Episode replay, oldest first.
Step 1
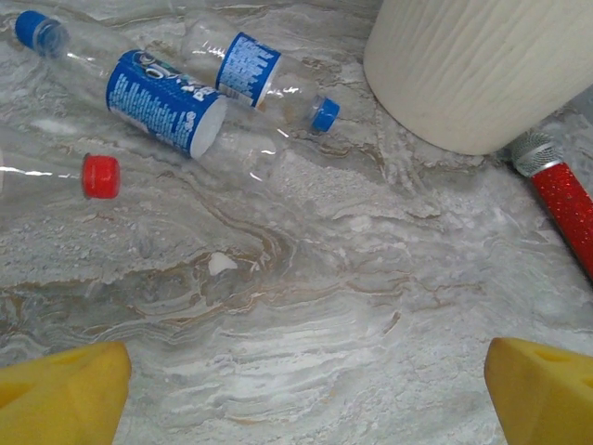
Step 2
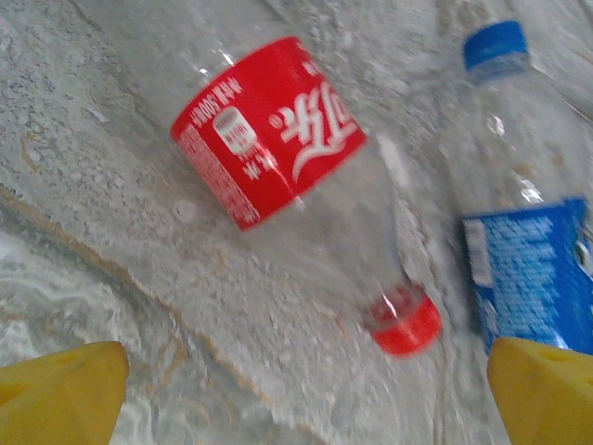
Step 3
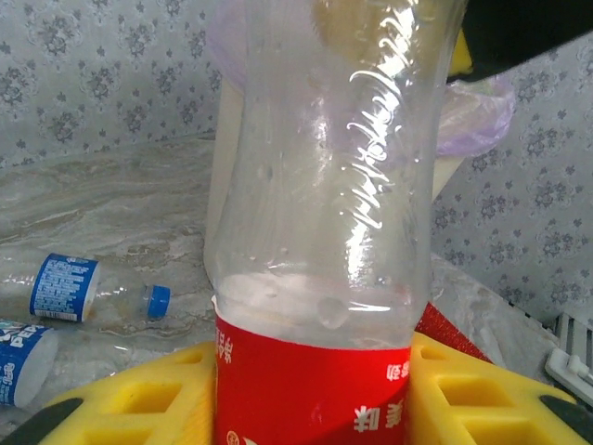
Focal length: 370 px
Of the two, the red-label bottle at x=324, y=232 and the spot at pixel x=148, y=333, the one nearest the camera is the red-label bottle at x=324, y=232.
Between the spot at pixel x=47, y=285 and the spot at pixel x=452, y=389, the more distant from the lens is the spot at pixel x=47, y=285.
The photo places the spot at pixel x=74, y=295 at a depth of 32.1 cm.
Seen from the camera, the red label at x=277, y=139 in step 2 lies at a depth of 11.5 cm.
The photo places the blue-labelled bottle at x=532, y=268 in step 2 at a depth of 16.6 cm.
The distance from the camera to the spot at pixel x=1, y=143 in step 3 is 49.5 cm.
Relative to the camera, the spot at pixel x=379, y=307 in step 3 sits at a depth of 6.5 cm.
